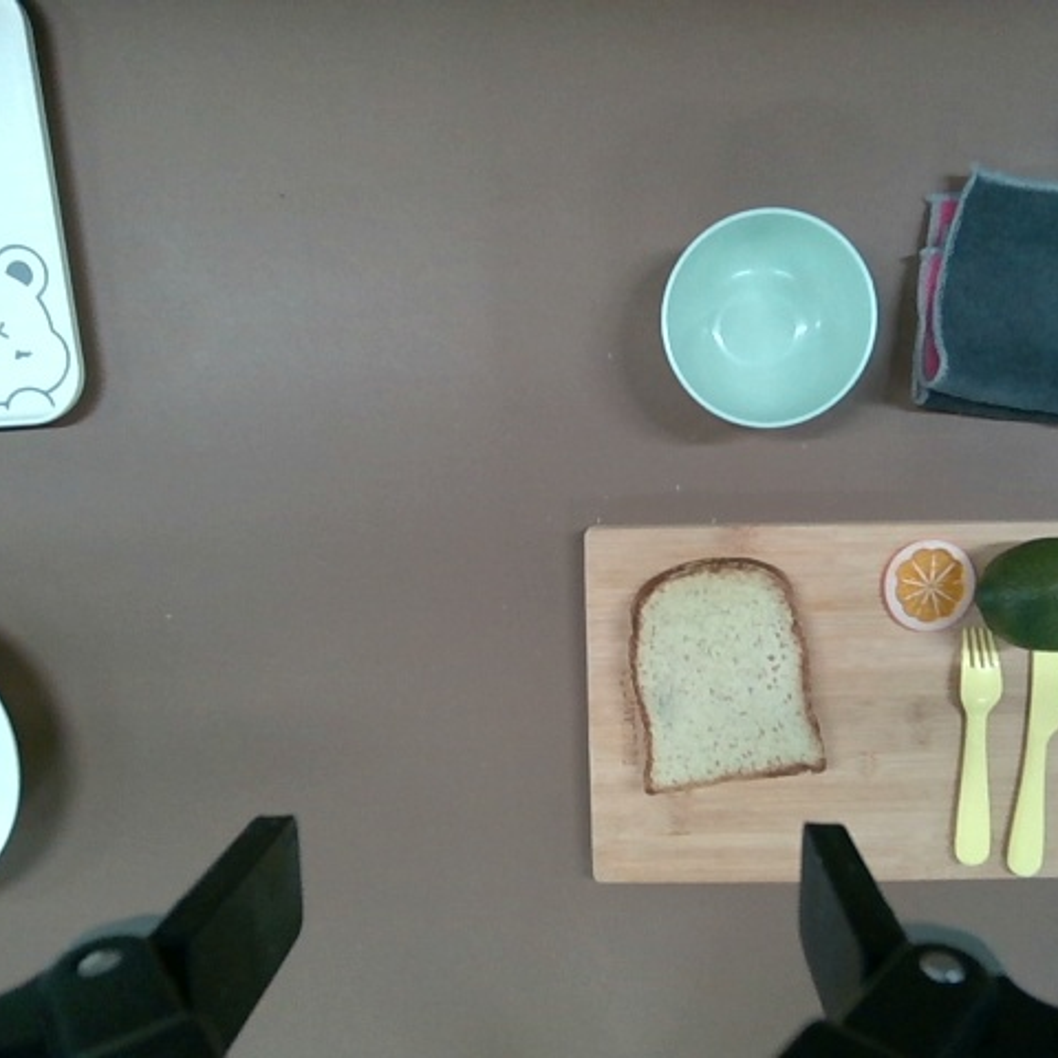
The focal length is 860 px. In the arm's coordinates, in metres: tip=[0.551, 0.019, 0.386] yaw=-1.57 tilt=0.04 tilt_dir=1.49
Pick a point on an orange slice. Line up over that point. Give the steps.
Orange slice: at (929, 578)
Going straight down, the gripper lands at: (612, 559)
Error right in the picture ~ 0.196 m
Error up in the picture ~ -0.012 m
Picture right, in the arm's axes = (cos(yaw), sin(yaw)) = (cos(-1.57), sin(-1.57)) = (0.001, -1.000)
Picture up, in the arm's axes = (-sin(yaw), cos(yaw)) = (1.000, 0.001)
Move = error right * picture right + error up * picture up = 0.196 * (0.001, -1.000) + (-0.012) * (1.000, 0.001) = (-0.012, -0.196) m
Goal = tip + move = (0.551, 0.019) + (-0.012, -0.196) = (0.539, -0.177) m
Distance to move = sqrt((-0.012)**2 + (-0.196)**2) = 0.196 m
Lined up before moving (within 0.02 m)? 0.196 >= 0.02, so no
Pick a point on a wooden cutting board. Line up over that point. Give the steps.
Wooden cutting board: at (884, 677)
Going straight down, the gripper lands at: (612, 559)
Error right in the picture ~ 0.172 m
Error up in the picture ~ -0.077 m
Picture right, in the arm's axes = (cos(yaw), sin(yaw)) = (cos(-1.57), sin(-1.57)) = (0.001, -1.000)
Picture up, in the arm's axes = (-sin(yaw), cos(yaw)) = (1.000, 0.001)
Move = error right * picture right + error up * picture up = 0.172 * (0.001, -1.000) + (-0.077) * (1.000, 0.001) = (-0.077, -0.172) m
Goal = tip + move = (0.551, 0.019) + (-0.077, -0.172) = (0.474, -0.153) m
Distance to move = sqrt((-0.077)**2 + (-0.172)**2) = 0.188 m
Lined up before moving (within 0.02 m)? 0.188 >= 0.02, so no
